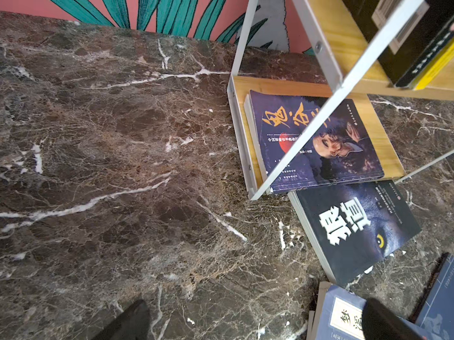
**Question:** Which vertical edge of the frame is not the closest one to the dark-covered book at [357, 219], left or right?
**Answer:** left

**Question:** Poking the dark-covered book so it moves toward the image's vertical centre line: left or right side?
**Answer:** right

